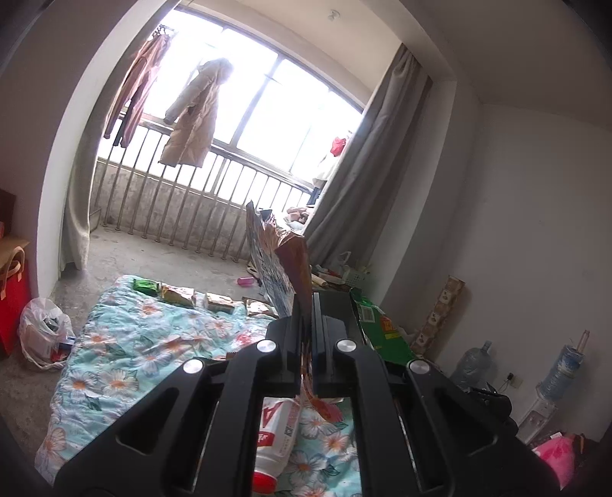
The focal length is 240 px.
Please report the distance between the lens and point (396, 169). 70.0 inches
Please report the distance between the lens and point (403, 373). 2.7 inches
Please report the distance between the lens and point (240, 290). 74.4 inches
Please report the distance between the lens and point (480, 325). 59.1 inches
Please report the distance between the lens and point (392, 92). 56.5 inches
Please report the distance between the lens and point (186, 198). 81.3 inches
